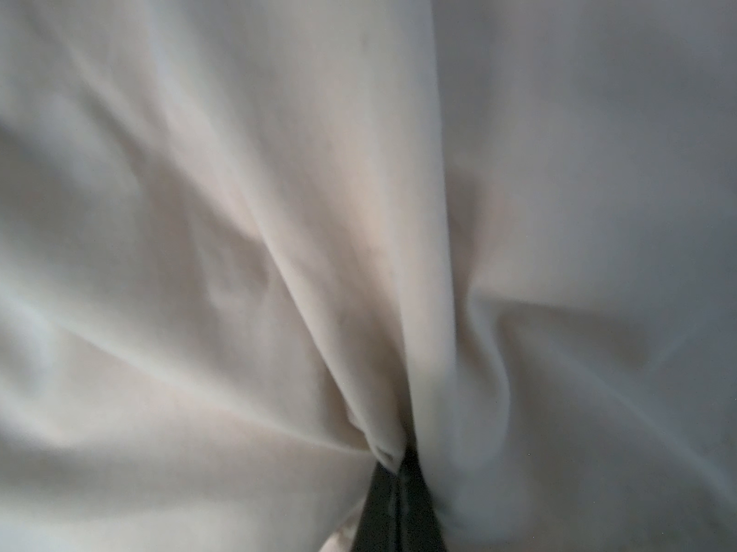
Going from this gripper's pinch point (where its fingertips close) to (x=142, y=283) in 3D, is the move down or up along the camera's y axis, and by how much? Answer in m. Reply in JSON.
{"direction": "up", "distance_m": 0.052}

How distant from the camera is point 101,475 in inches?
3.26

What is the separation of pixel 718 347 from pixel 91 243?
161mm

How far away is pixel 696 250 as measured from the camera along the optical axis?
7.7cm

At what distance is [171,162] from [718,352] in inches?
5.87

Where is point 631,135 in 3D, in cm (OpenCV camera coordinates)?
(6.7, -3.4, 7.5)

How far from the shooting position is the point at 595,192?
0.077 meters

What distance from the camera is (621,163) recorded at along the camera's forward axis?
2.99 inches

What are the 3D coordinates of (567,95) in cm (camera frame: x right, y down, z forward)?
(4.9, -4.2, 7.4)

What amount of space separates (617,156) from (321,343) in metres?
0.088

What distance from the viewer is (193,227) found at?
75 millimetres

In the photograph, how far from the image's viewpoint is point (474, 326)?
0.269 ft

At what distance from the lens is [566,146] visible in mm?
76

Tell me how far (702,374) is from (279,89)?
13.1 cm

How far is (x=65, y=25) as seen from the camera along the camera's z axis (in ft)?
0.231

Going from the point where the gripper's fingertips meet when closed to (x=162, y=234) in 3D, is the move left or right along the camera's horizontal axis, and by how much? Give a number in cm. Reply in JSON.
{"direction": "left", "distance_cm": 5.2}

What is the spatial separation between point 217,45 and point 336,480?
0.347ft

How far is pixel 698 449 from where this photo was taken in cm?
8.1

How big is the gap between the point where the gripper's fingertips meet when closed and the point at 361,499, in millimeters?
12

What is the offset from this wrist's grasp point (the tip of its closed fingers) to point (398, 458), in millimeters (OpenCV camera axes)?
(2, -6, -7)

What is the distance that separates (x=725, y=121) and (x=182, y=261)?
137 millimetres

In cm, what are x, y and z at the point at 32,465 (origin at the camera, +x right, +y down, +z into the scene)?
(-8.3, 4.4, 8.3)
